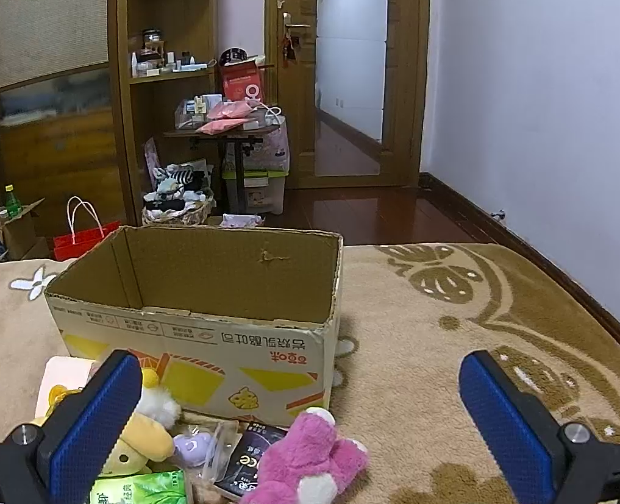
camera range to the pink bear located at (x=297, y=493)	18.7 centimetres.
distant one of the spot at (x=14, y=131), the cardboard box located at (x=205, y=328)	The spot at (x=14, y=131).
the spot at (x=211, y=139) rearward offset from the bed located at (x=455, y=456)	133.4 centimetres.
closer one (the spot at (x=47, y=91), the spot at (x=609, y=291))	The spot at (x=609, y=291).
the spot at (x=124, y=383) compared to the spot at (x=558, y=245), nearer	The spot at (x=124, y=383).
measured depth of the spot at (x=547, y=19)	101.0 centimetres.
